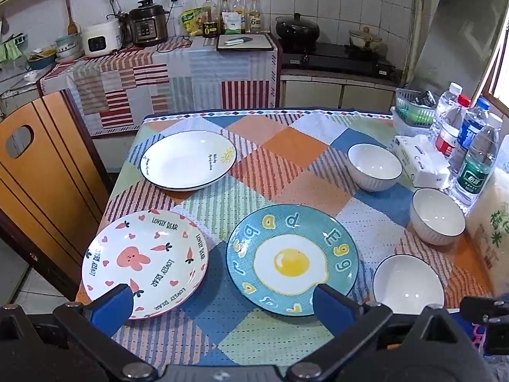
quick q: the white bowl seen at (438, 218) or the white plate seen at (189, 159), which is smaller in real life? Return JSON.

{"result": "white bowl"}

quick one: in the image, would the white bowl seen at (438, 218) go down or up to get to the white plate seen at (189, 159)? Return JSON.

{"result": "up"}

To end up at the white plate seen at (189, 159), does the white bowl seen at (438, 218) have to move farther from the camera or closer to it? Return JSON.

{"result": "farther"}

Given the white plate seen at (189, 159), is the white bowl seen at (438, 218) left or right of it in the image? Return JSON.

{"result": "right"}

